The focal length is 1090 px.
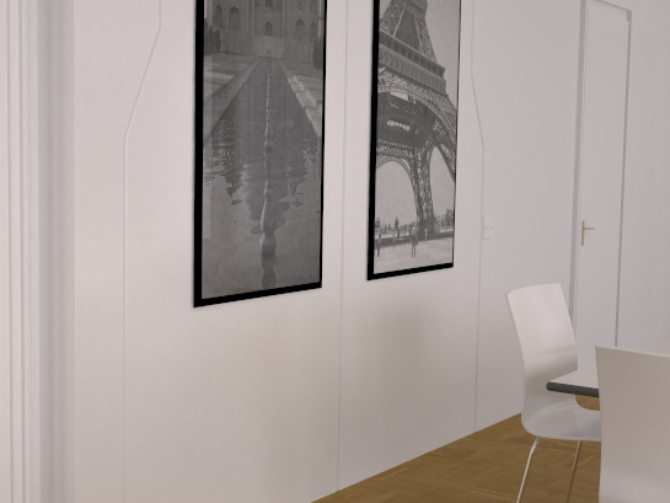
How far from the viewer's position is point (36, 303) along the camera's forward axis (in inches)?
132

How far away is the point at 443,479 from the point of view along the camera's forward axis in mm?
4832

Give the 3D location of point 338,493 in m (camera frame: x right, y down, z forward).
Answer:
(0.01, 1.01, 4.56)

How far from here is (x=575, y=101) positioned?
698 centimetres

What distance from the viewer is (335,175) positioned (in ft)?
14.5

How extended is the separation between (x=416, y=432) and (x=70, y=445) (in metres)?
2.20

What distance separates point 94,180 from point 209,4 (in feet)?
2.61

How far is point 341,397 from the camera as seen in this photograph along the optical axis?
15.0 ft

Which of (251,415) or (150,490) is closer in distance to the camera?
(150,490)

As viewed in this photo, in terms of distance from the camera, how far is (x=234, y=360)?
13.0ft

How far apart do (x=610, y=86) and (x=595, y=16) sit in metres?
0.53

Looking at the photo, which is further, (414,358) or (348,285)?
(414,358)

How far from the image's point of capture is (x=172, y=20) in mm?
3565

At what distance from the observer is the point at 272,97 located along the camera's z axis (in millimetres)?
4020

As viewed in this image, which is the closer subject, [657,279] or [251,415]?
[251,415]

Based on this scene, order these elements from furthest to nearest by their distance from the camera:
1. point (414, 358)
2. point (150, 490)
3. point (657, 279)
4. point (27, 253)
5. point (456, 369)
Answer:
point (657, 279) → point (456, 369) → point (414, 358) → point (150, 490) → point (27, 253)

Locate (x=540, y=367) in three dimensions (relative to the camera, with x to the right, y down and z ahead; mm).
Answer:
(735, 416, 3986)

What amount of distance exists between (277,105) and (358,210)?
2.42 feet

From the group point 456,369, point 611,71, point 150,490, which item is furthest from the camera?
point 611,71

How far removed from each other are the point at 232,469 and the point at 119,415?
0.67 meters

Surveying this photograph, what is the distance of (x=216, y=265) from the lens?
3.81 metres

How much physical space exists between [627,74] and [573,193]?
1173 mm

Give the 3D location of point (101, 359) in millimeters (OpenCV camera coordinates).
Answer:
(-734, 340, 3381)
